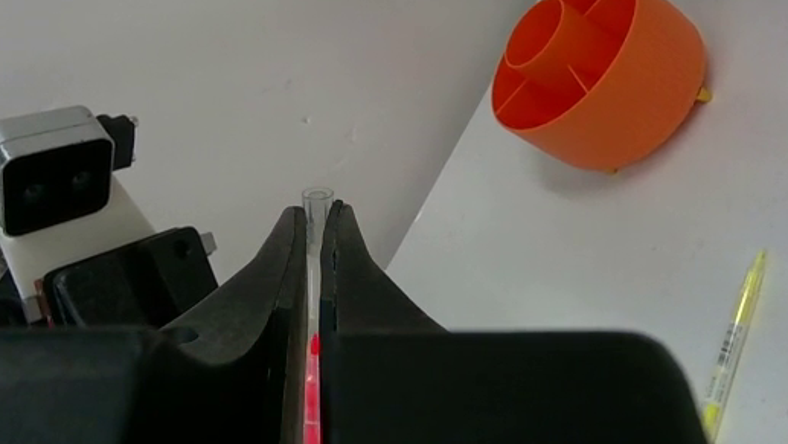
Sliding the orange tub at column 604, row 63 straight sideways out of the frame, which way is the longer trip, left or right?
left
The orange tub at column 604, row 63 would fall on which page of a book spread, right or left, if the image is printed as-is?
right
